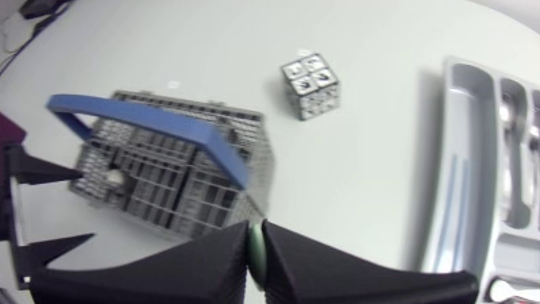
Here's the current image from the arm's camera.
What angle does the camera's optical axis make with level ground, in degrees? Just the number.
64
